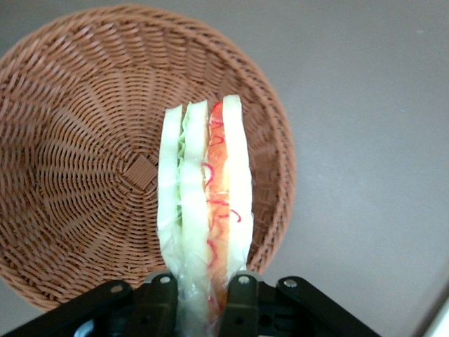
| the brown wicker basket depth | 269 millimetres |
